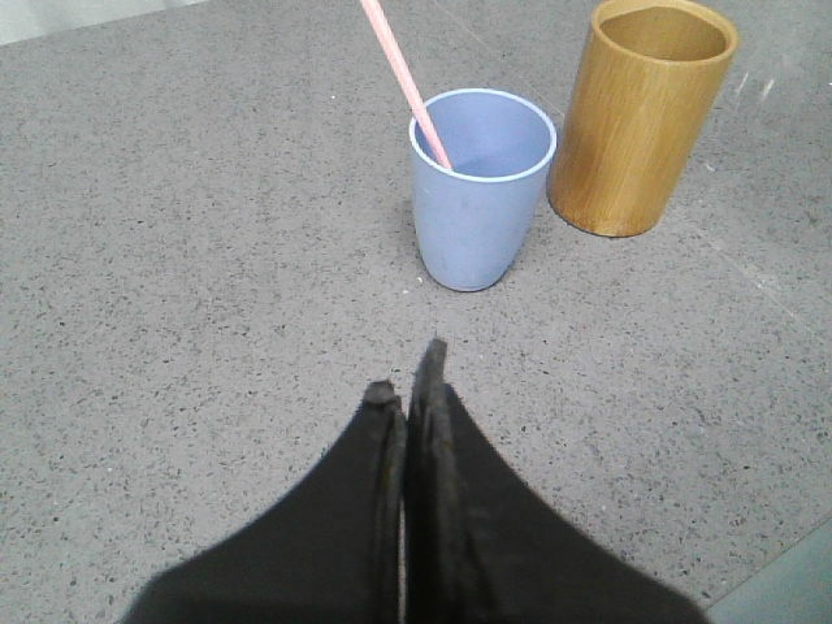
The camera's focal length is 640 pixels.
Determine the physical width of the blue cup. Give it in metres.

That'd be about 0.069 meters.

Tell me: the bamboo cylinder or the blue cup, which is nearer the camera?

The blue cup.

What's your best estimate of how long the blue cup is in metres?

0.117 meters.

